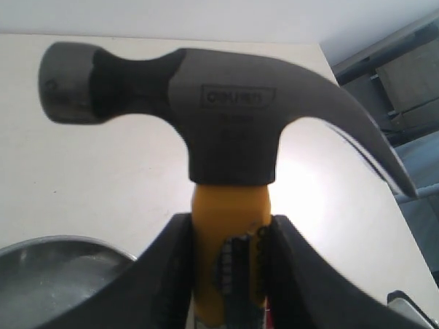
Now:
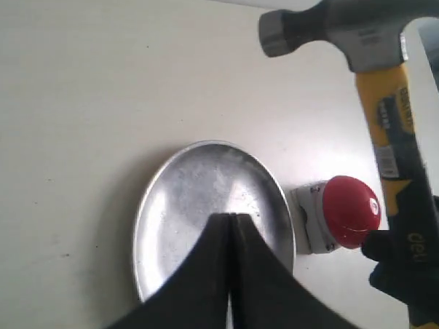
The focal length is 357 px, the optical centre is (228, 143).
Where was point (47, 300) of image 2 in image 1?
out of view
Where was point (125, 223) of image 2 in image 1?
out of view
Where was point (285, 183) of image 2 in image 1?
hidden
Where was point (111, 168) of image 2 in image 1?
out of view
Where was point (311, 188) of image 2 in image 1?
hidden
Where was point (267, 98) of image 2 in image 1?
[132, 153]
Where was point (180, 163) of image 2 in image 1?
out of view
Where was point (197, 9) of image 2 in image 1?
[6, 49]
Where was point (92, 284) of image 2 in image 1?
out of view
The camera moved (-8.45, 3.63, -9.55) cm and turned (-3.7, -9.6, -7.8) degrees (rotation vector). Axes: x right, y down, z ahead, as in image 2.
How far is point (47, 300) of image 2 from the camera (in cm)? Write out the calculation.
Match in image 1: out of view, so can't triangulate
Depth by eye ≈ 25.6 cm
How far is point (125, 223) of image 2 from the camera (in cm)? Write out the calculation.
Match in image 1: out of view, so can't triangulate
Depth by eye ≈ 30.4 cm
